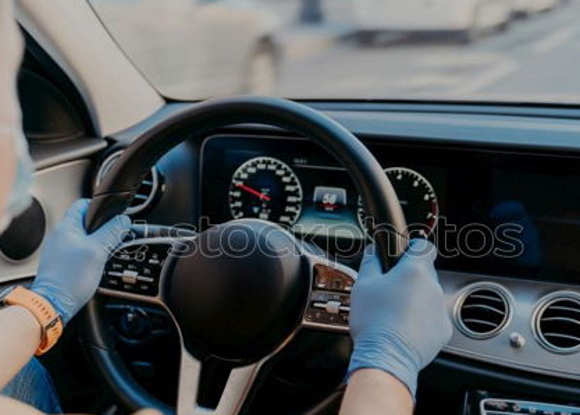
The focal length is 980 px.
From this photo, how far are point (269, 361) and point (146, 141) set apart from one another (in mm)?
557

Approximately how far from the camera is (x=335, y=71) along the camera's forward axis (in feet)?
40.3

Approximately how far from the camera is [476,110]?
287 centimetres

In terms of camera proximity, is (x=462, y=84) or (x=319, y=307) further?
(x=462, y=84)

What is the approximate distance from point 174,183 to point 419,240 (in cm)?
107

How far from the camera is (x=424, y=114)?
283 centimetres

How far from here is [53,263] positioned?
213 centimetres

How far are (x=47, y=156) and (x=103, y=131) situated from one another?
0.20 meters

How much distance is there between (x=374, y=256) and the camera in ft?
6.21

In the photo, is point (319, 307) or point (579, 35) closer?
point (319, 307)

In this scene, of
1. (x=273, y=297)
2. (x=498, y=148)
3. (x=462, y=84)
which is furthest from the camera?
(x=462, y=84)

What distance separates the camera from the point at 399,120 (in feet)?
9.05

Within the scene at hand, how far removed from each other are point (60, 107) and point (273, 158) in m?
0.78

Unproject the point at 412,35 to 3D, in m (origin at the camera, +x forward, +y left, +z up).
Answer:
(14.90, -1.85, 2.59)

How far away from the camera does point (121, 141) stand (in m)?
3.01

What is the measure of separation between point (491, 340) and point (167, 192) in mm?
980

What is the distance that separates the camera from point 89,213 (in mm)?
2171

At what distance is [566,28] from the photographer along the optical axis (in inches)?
579

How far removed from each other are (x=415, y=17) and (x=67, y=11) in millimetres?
12084

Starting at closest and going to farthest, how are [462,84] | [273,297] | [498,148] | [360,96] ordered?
[273,297] < [498,148] < [360,96] < [462,84]

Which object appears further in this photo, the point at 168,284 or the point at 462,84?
the point at 462,84

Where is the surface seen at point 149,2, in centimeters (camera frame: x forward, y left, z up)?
(1019, 144, 210)

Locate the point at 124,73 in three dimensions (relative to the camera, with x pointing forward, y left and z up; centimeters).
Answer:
(311, 52, 42)
